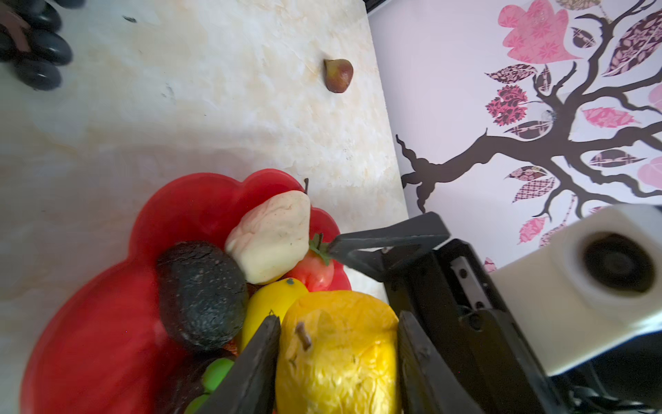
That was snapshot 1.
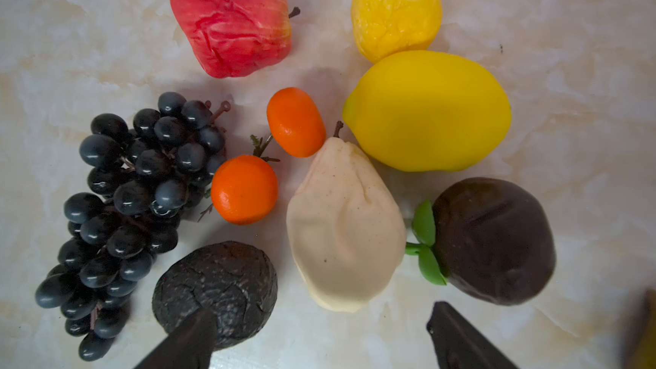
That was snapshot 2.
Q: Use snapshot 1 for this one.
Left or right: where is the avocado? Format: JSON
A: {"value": "left"}
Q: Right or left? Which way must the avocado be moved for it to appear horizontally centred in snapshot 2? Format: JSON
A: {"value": "right"}
